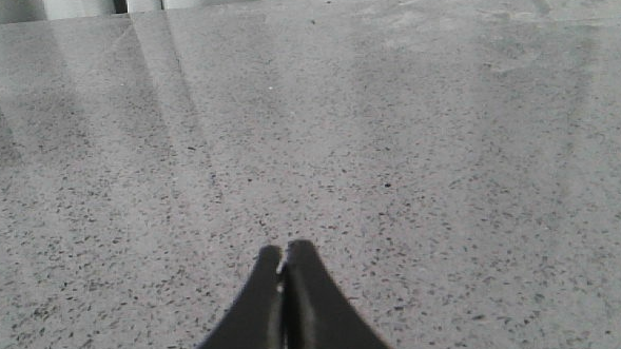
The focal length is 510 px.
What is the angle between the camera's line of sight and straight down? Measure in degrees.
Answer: around 57 degrees
